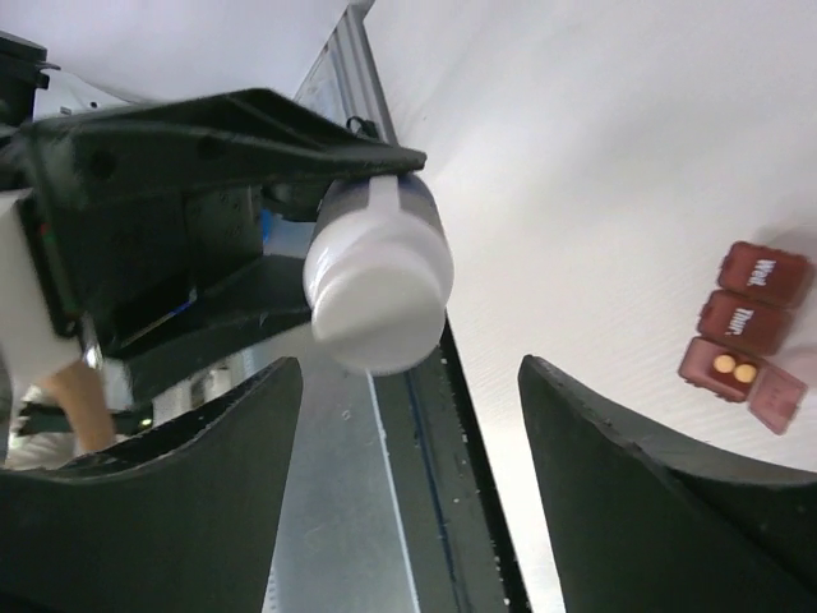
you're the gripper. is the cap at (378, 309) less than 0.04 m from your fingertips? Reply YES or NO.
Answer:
YES
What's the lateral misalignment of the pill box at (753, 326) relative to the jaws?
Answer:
right by 0.186 m
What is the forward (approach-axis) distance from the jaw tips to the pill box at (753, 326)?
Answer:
0.081 m
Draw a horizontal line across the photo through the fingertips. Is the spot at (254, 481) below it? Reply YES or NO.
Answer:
YES
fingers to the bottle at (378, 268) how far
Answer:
0.032 m
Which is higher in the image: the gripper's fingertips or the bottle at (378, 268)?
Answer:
the bottle at (378, 268)
